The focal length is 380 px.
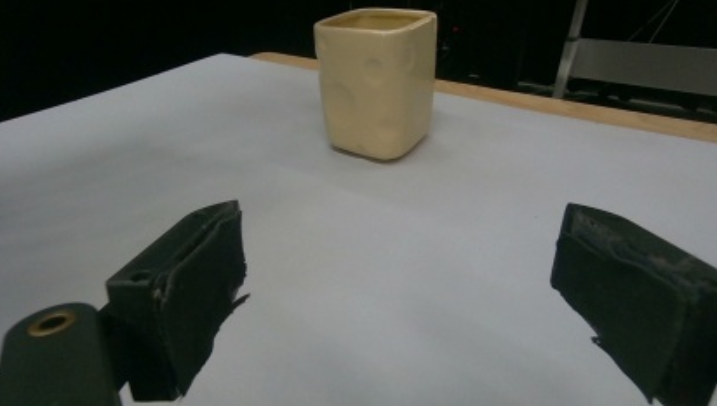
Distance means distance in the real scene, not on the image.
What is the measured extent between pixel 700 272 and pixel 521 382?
13.5 cm

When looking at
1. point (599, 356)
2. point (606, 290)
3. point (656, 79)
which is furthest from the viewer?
point (656, 79)

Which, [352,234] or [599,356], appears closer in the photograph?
[599,356]

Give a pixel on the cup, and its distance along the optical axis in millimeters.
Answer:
[376, 81], 288 millimeters

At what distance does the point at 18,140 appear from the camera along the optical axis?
426mm

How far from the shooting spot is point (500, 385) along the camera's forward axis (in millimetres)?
174

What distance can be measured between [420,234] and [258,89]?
1.162 ft

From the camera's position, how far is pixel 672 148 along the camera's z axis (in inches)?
12.89

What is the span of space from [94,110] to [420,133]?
427mm

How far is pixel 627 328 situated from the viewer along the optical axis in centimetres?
7.0

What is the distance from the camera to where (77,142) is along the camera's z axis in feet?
1.356

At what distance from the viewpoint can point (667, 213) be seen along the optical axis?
0.851 ft

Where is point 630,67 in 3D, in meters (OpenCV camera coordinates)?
(1.009, -0.503, 1.384)

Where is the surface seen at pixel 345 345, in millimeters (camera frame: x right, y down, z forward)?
(-7, 73, 195)

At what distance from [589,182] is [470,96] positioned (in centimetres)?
23.3

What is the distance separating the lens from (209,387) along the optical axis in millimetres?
181

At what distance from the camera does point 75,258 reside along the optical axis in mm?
261
